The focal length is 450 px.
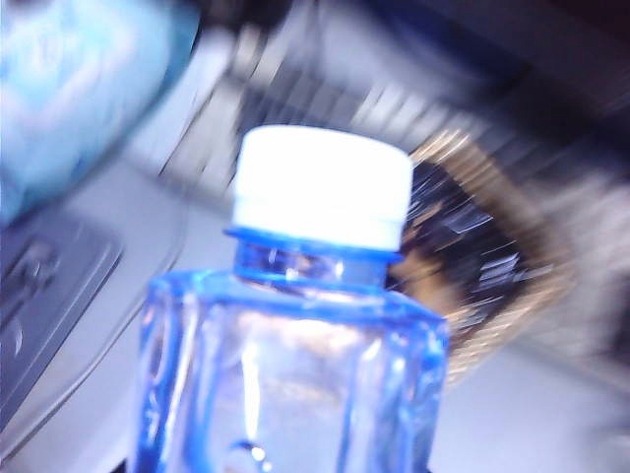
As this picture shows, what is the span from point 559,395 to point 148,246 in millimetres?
342

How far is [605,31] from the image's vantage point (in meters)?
0.322

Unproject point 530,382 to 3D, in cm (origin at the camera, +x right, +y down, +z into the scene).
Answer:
(16.2, 11.4, 34.8)

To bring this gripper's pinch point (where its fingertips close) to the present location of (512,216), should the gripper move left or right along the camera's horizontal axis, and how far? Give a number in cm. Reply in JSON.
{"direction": "right", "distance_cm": 14.1}

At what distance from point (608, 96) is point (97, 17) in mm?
424

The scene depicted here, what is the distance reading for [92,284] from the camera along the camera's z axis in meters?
0.345

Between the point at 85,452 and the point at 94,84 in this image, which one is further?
the point at 94,84

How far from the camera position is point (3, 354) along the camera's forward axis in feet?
1.054

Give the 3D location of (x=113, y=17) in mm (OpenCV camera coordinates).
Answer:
(-176, -186, 383)

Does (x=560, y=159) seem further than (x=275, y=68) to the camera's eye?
No

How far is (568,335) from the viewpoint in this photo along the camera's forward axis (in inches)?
13.16

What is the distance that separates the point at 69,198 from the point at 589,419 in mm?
445

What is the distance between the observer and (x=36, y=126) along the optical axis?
0.353 meters

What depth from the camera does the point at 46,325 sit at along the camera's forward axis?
330 mm

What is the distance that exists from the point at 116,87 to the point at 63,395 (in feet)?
0.809

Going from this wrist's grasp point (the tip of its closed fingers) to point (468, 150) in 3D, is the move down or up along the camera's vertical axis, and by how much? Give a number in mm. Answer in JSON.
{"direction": "up", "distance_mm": 96}

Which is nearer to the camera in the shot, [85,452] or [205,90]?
[85,452]

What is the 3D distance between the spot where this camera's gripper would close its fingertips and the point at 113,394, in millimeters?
275

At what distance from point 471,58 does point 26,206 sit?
1.326 ft

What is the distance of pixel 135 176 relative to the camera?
380mm

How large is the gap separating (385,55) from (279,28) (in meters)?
0.110

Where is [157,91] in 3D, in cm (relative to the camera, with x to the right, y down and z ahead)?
(-14.7, -12.9, 40.4)

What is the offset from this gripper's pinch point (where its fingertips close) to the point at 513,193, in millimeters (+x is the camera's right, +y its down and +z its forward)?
(143, -66, 216)

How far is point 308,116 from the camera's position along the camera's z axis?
0.415 meters

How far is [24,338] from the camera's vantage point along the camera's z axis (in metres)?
0.326

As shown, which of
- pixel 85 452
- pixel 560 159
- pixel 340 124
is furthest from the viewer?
pixel 340 124

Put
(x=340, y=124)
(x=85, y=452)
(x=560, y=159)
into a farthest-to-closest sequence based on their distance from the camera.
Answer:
(x=340, y=124)
(x=560, y=159)
(x=85, y=452)
